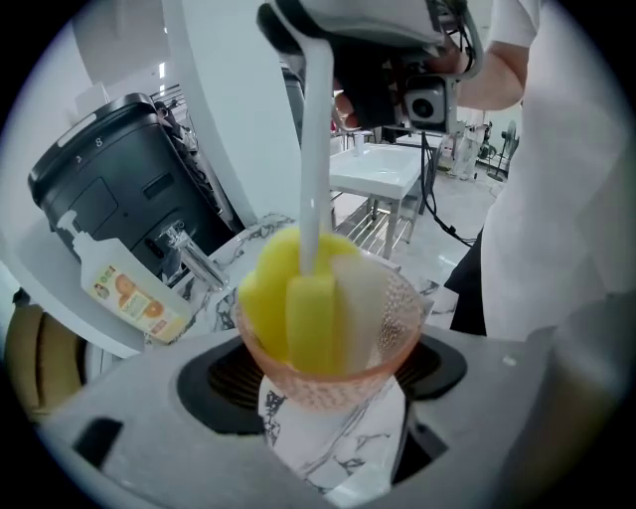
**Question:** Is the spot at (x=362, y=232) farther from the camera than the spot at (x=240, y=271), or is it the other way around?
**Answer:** the spot at (x=362, y=232)

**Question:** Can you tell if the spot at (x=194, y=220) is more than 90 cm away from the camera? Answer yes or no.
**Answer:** no

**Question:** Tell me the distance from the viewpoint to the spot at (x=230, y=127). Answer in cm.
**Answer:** around 23.9 cm

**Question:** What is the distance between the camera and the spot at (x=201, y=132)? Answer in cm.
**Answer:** around 28.6 cm

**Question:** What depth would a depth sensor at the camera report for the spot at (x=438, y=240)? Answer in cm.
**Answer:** around 124.4 cm

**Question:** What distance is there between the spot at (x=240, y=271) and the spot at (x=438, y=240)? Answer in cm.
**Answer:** around 162.9 cm

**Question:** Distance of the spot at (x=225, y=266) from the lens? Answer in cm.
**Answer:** around 33.9 cm

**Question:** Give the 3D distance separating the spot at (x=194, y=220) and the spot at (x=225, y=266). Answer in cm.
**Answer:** around 33.5 cm

